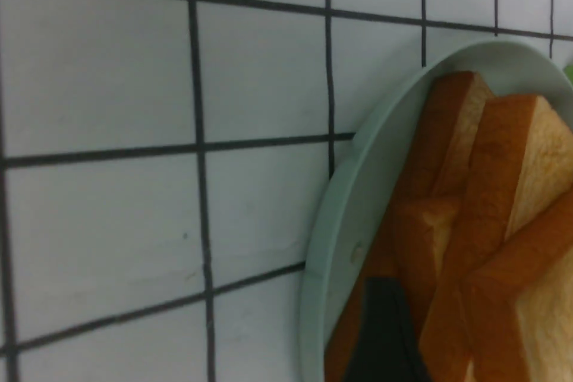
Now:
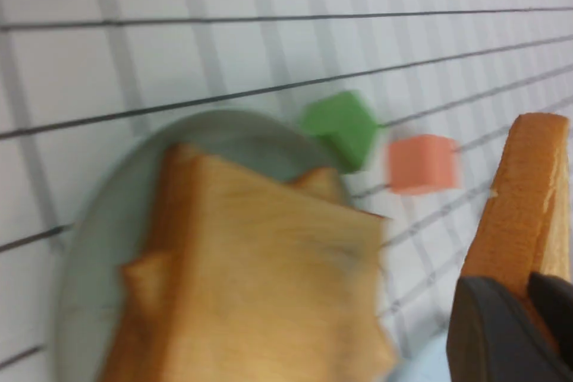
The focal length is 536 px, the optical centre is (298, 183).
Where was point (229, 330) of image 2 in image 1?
hidden
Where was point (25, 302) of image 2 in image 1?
[293, 210]
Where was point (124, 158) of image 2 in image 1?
[419, 74]
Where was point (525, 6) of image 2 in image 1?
out of view
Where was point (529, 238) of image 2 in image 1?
out of view
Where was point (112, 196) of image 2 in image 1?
[394, 115]
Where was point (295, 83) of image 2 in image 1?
[566, 36]
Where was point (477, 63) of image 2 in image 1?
out of view
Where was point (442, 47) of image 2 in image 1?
out of view
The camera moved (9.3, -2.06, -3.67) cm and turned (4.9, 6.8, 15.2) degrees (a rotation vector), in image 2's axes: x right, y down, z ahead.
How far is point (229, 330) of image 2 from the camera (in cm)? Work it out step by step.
Match in image 1: hidden, so can't triangulate
Depth by eye ≈ 22.2 cm
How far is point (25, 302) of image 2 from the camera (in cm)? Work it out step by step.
Match in image 1: (293, 210)
Lens distortion: small
Corrected for the turn = (293, 210) rotated by (-4.9, -6.8, -15.2) degrees = (243, 265)
Shift in x = 243 − 25 = 218 px
Pixels from centre = 243 − 298 = -55 px
Depth = (focal length × move right − pixels from centre × move ahead) / shift = (536 × 9.3 − (-55) × (-3.67)) / 218 = (4984.8 − 201.85) / 218 = 4782.95 / 218 = 21.9 cm
